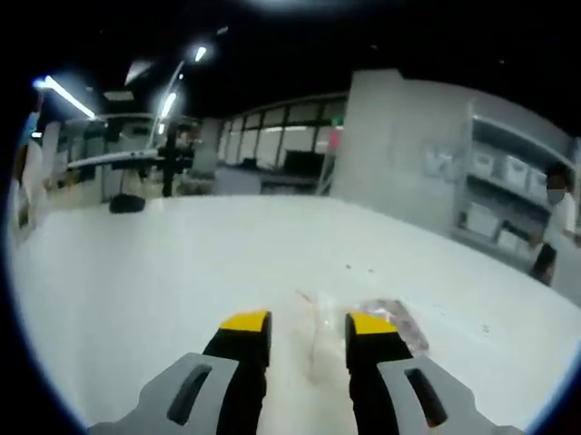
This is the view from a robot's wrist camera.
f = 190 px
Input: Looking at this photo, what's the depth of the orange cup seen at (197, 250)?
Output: Not in this picture
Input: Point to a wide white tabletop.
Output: (163, 264)
